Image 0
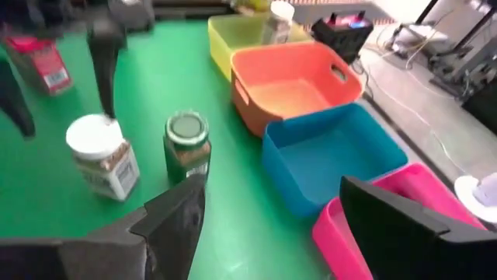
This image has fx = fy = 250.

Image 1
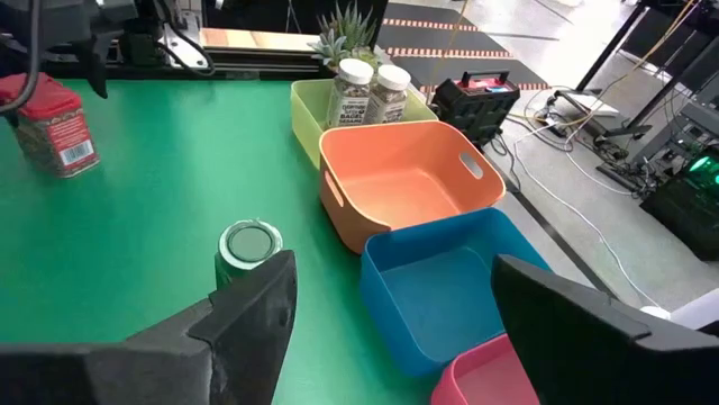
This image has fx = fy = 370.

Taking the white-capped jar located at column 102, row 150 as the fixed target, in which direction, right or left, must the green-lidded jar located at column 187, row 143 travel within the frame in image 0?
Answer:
Left
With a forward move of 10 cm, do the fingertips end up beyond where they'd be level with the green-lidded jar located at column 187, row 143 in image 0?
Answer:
No
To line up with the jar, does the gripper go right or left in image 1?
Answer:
Left
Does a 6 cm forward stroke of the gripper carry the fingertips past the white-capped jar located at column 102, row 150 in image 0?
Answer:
No
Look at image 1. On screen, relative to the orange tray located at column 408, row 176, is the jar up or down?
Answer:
Up
